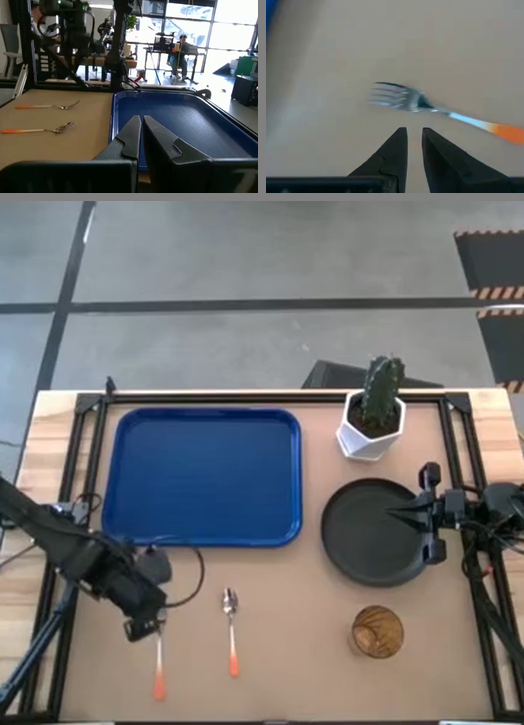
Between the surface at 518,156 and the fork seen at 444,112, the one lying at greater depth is the surface at 518,156.
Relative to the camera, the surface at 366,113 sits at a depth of 24 cm.
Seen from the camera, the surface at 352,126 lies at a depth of 24 cm.
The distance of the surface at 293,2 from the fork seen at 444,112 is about 21 cm.
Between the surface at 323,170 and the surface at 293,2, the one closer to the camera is the surface at 293,2.
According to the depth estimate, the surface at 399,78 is 24 cm from the camera.
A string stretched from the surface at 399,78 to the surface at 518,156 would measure 23 cm.
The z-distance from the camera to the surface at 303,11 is 21 cm.
